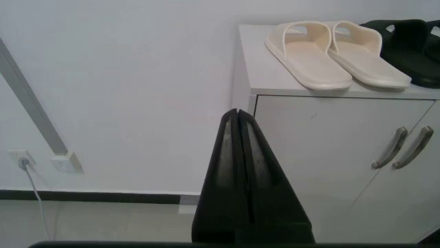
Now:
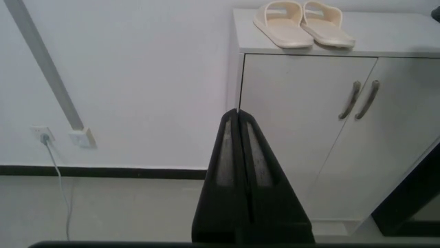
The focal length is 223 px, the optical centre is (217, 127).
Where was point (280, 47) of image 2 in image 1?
[306, 88]
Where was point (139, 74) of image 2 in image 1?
[128, 96]
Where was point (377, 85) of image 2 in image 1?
[429, 131]
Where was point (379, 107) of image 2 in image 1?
[425, 156]
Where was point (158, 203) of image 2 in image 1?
[151, 234]
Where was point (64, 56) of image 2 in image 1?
[39, 76]
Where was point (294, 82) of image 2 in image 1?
[320, 128]
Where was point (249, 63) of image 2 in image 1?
[262, 107]
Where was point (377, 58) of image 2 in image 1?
[434, 101]
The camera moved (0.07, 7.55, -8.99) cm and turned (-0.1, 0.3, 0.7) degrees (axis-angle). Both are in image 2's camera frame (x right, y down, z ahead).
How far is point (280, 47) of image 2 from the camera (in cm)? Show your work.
Same point in image 1: (306, 88)
Lens distortion: small
Corrected for the turn = (306, 88) rotated by (0.1, -0.3, -0.7) degrees = (304, 87)
Disparity in y = 87 − 47 = 40 px
Pixels from centre = 87 − 127 = -40 px
Depth = (focal length × move down − pixels from centre × move ahead) ÷ disparity = (223 × 7.55 − (-40) × (-8.99)) ÷ 40 = (1683.65 − 359.6) ÷ 40 = 1324.05 ÷ 40 = 33.1 cm
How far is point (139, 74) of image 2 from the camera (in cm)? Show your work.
Same point in image 1: (128, 96)
Lens distortion: small
Corrected for the turn = (128, 96) rotated by (0.1, -0.3, -0.7) degrees = (126, 97)
Disparity in y = 97 − 74 = 23 px
Pixels from centre = 97 − 127 = -30 px
Depth = (focal length × move down − pixels from centre × move ahead) ÷ disparity = (223 × 7.55 − (-30) × (-8.99)) ÷ 23 = (1683.65 − 269.7) ÷ 23 = 1413.95 ÷ 23 = 61.5 cm
